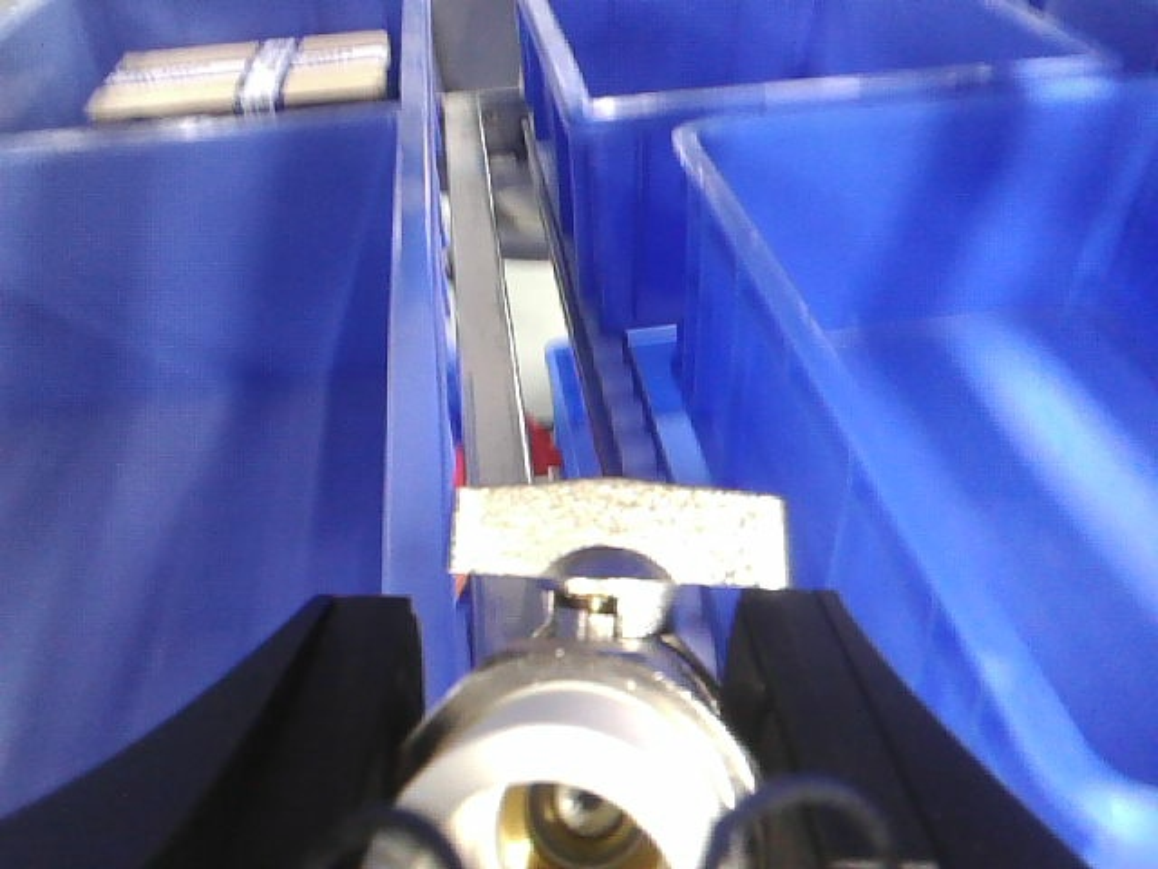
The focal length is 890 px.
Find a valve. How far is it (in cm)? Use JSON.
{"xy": [576, 763], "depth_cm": 9.1}
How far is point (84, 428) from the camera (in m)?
0.544
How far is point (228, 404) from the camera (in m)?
0.551
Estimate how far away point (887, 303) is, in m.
0.601
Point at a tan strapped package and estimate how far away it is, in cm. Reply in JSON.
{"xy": [245, 75], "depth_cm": 78.1}
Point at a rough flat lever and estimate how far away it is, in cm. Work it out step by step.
Position in the image: (619, 536)
Edge pixels: (454, 522), (786, 538)
Size in pixels = sqrt((786 - 454)^2 + (538 - 522)^2) = 332 px
True size: about 4.8 cm
Depth = focal length * true size / size in pixels = 890 * 4.8 / 332 = 12.9 cm
